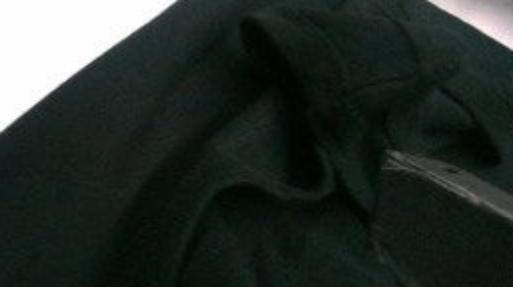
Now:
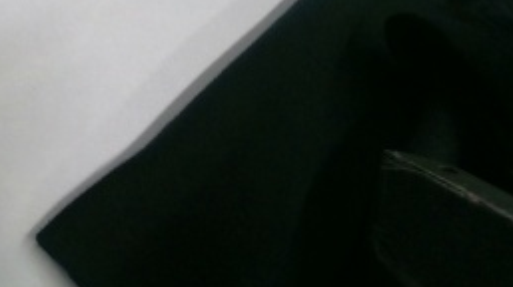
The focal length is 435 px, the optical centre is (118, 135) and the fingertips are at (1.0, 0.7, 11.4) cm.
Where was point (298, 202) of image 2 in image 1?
[131, 190]
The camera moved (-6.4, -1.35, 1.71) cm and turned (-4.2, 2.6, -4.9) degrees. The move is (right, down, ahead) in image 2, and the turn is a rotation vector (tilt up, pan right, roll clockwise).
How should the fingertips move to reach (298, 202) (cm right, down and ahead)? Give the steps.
Match in image 1: (131, 190)
Lens distortion: small
Corrected for the turn = (131, 190) rotated by (4.2, -2.6, 4.9) degrees = (108, 158)
Disparity in x = 108 - 298 = -190 px
Pixels from centre = 108 - 118 = -10 px
Depth = (focal length * move right - pixels from centre * move ahead) / disparity = (435 * (-6.4) - (-10) * 1.71) / (-190) = (-2784 - (-17.1)) / (-190) = -2766.9 / (-190) = 14.6 cm
Right of the camera = (x - centre x) * depth / focal length = (298 - 118) * 14.6 / 435 = 6.0 cm
Down from the camera = (y - centre y) * depth / focal length = (202 - 135) * 14.6 / 435 = 2.2 cm
Offset = (right, down, depth) - fingertips = (6.0, 2.2, 14.6) - (1.0, 0.7, 11.4) = (5.0, 1.5, 3.2) cm
If I closed now, would that point be between the fingertips? no
